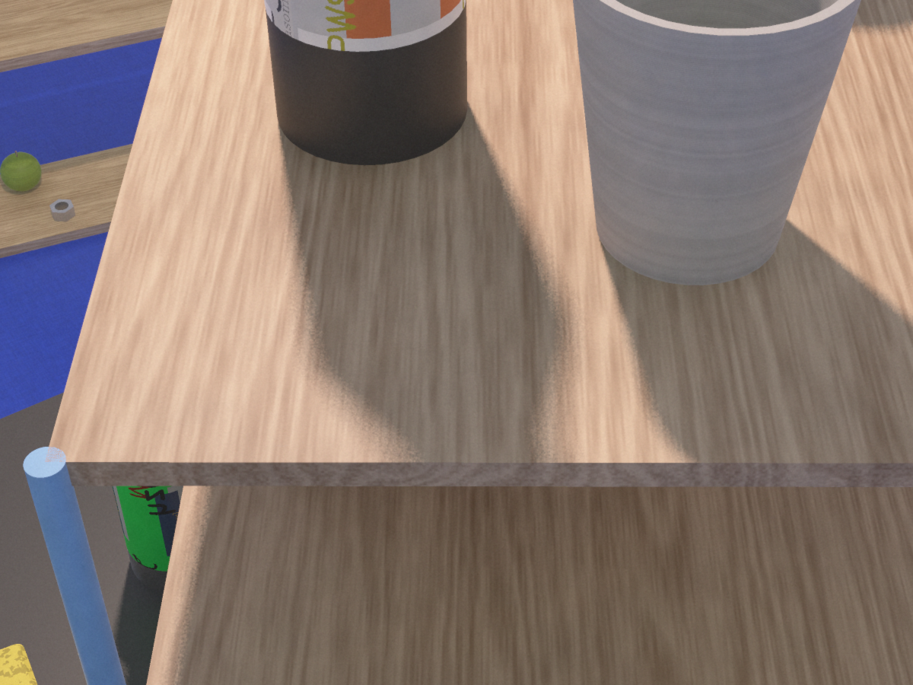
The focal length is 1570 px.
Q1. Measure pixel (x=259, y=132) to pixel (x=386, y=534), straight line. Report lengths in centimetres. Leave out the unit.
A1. 15.0

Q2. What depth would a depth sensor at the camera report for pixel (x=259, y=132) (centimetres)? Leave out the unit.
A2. 48.8

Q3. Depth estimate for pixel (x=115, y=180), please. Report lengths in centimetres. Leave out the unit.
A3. 242.4

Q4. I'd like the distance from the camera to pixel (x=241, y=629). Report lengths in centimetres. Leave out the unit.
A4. 51.9

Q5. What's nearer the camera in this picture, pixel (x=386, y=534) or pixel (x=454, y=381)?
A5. pixel (x=454, y=381)

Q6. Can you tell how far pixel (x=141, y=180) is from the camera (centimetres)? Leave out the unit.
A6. 47.0

